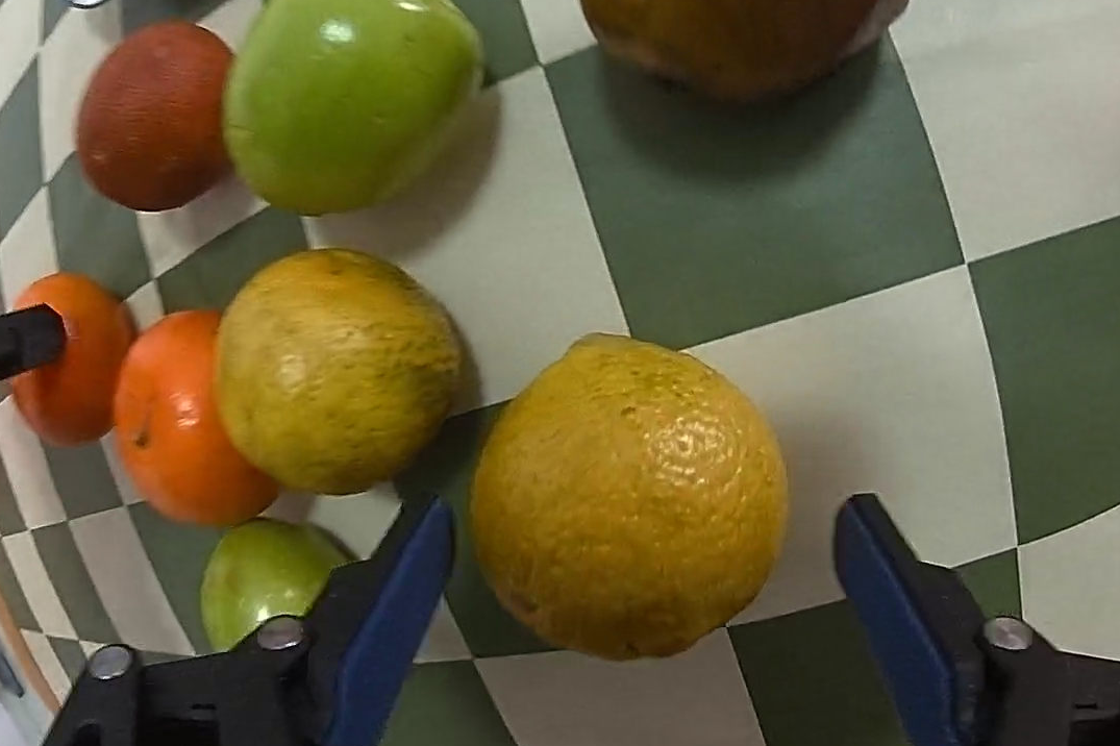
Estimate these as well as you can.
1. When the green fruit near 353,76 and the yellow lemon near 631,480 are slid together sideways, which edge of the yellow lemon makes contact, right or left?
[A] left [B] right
A
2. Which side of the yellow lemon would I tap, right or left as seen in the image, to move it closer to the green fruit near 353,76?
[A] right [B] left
A
